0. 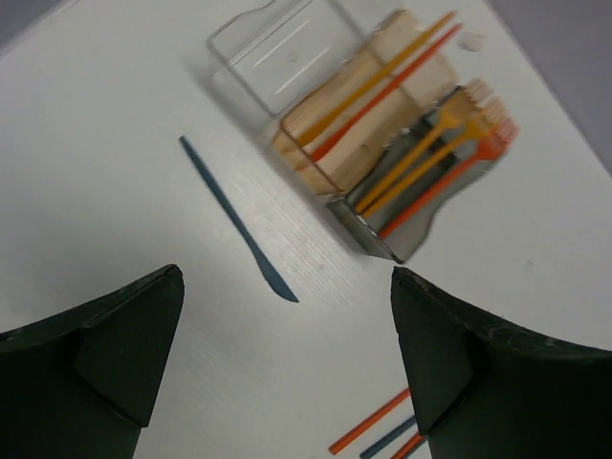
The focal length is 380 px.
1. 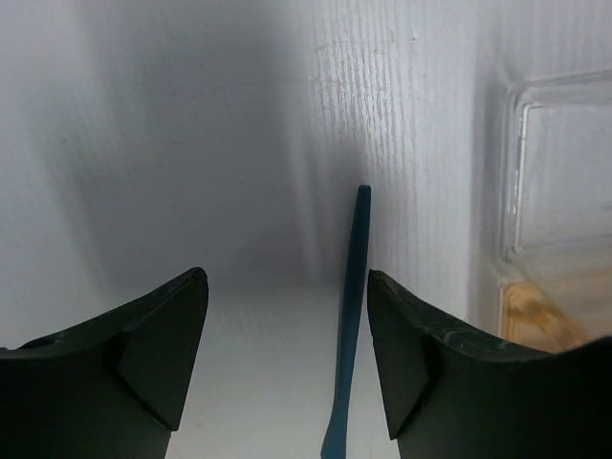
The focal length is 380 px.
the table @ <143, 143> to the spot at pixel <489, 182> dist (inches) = 5.4
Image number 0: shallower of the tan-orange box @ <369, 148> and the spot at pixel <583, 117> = tan-orange box @ <369, 148>
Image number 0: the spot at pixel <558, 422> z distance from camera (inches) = 2.2
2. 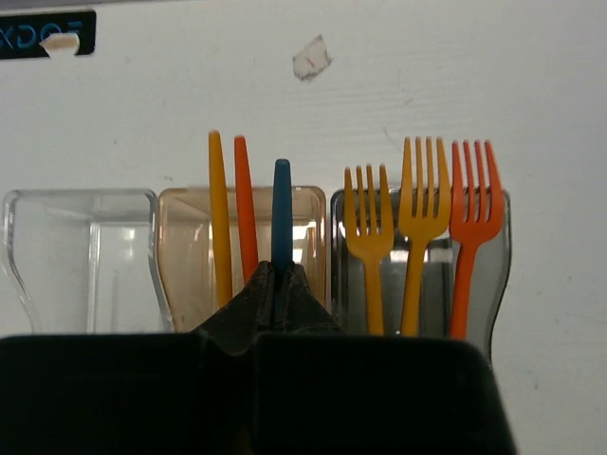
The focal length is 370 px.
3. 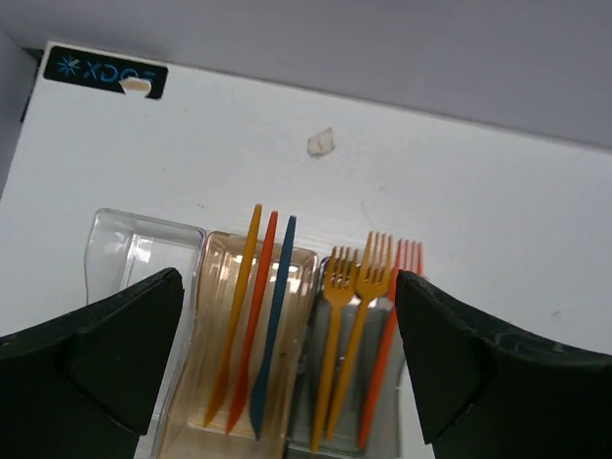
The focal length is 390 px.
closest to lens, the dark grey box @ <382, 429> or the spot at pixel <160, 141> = dark grey box @ <382, 429>
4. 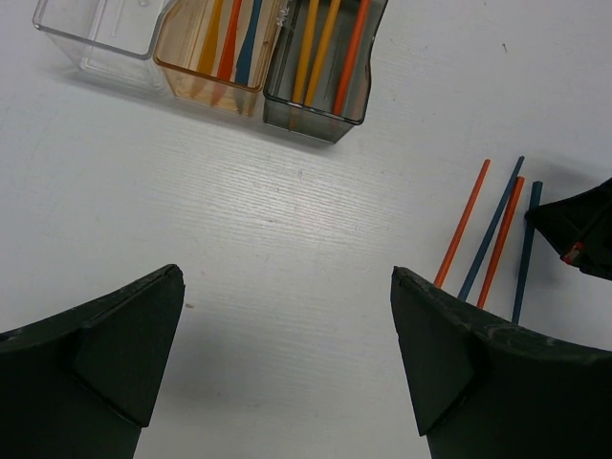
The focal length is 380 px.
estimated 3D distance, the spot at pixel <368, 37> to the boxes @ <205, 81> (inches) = 5.7
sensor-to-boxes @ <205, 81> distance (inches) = 11.0
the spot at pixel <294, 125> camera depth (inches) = 12.9
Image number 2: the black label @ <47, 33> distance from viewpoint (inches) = 10.4
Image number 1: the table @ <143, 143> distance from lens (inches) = 5.6
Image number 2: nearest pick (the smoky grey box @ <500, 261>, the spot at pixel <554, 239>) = smoky grey box @ <500, 261>
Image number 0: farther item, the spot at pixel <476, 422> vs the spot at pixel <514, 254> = spot at pixel <514, 254>
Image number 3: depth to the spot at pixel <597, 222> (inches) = 14.4
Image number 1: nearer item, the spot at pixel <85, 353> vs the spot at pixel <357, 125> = spot at pixel <85, 353>
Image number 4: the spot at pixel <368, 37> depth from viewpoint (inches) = 12.6
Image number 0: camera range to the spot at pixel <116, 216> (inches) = 12.9
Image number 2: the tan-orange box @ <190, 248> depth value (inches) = 7.2
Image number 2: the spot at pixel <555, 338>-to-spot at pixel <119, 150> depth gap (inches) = 1.3
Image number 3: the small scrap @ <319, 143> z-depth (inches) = 14.1
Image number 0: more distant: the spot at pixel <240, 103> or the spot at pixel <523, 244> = spot at pixel <523, 244>
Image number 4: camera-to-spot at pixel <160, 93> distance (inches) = 12.9
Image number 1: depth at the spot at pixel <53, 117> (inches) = 5.4
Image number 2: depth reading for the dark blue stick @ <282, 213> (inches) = 5.4
